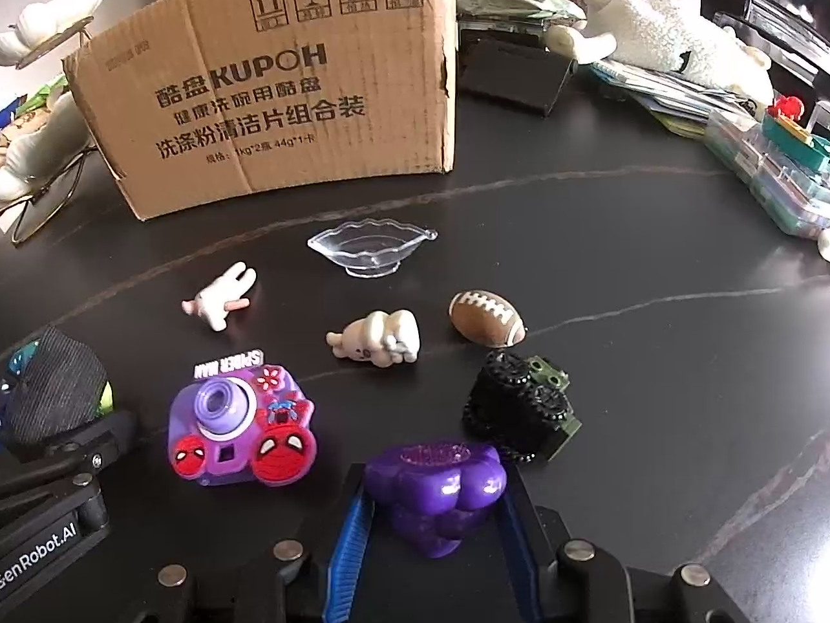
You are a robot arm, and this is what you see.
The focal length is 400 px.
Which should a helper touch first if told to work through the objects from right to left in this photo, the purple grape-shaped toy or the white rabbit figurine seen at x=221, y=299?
The purple grape-shaped toy
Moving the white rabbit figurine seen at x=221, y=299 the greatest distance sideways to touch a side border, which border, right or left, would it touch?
Right
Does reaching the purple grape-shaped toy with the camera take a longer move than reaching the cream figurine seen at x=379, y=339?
No
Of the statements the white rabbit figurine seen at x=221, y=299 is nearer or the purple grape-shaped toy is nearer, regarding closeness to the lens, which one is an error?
The white rabbit figurine is nearer
